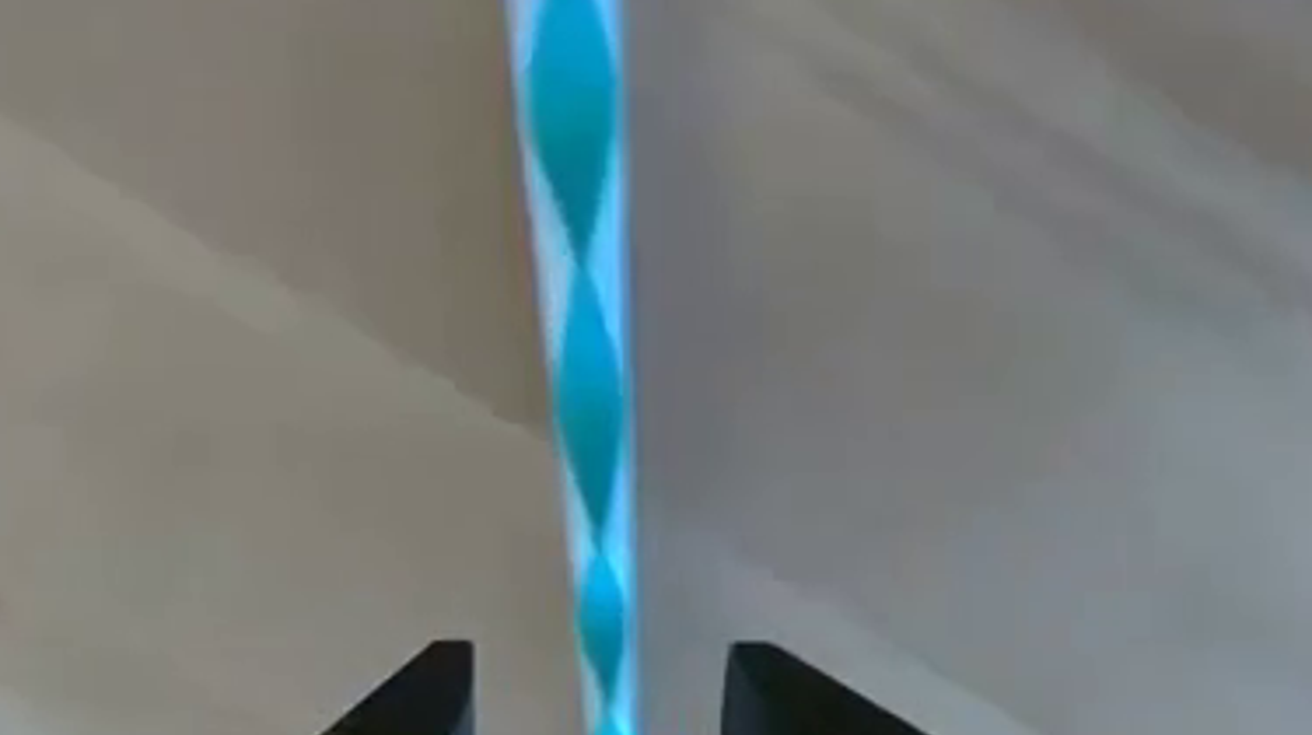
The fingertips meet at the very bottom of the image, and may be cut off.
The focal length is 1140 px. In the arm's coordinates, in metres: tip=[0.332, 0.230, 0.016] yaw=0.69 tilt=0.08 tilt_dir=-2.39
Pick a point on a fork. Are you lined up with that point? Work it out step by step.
Fork: at (582, 390)
Going straight down, the gripper lands at: (623, 597)
Gap right in the image ≈ -0.005 m
Gap up in the image ≈ 0.024 m
Image right, in the arm's axes = (cos(yaw), sin(yaw)) = (cos(0.69), sin(0.69)) = (0.771, 0.637)
Image up, in the arm's axes = (-sin(yaw), cos(yaw)) = (-0.637, 0.771)
Move = gap right * image right + gap up * image up = -0.005 * (0.771, 0.637) + 0.024 * (-0.637, 0.771) = (-0.019, 0.015) m
New position = tip + move = (0.332, 0.230) + (-0.019, 0.015) = (0.313, 0.245) m
Length of the move = sqrt((-0.019)^2 + 0.015^2) = 0.024 m
Lined up (within 0.02 m)? 0.024 >= 0.02, so no
